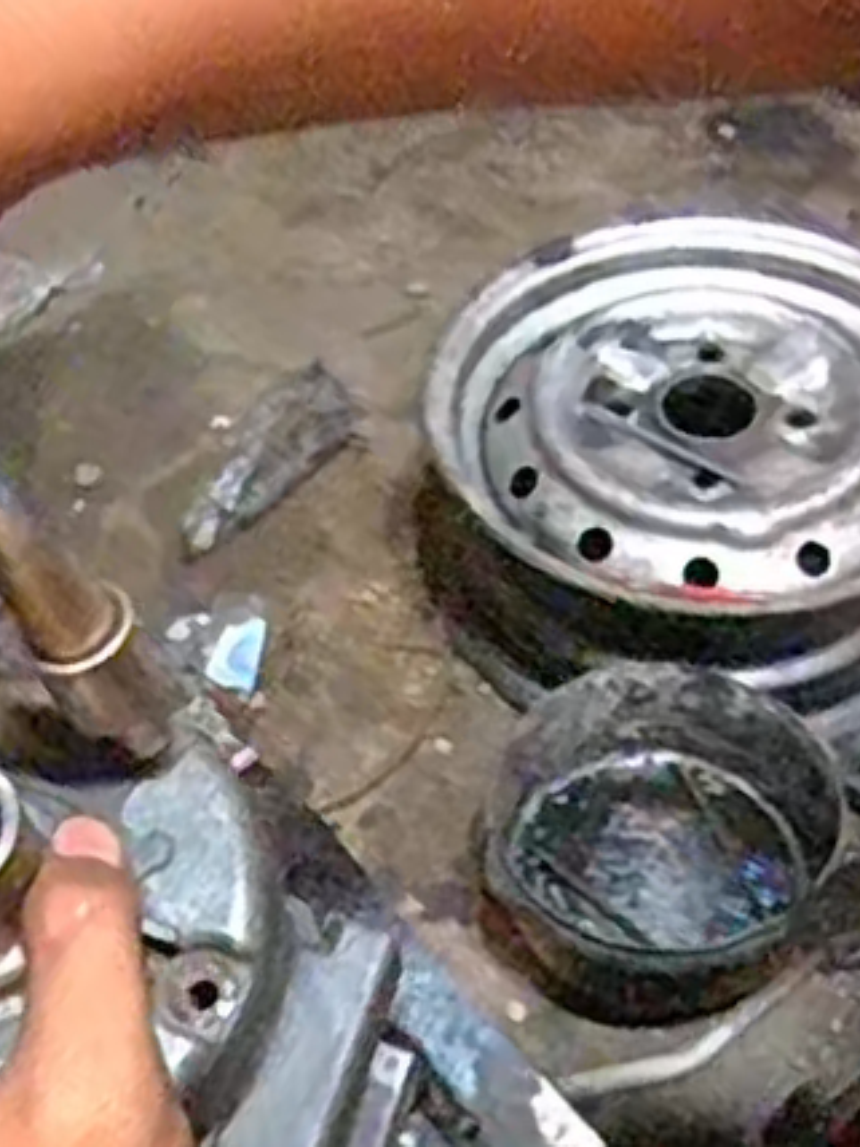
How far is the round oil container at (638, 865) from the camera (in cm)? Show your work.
Edges: (477, 844), (841, 844)
True span ≈ 21.0 cm
Apparent span = 841 - 477 = 364 px
Focal length ≈ 1540 px
Depth = focal length × true span / apparent span = 1540 × 21.0 / 364 = 88.8 cm
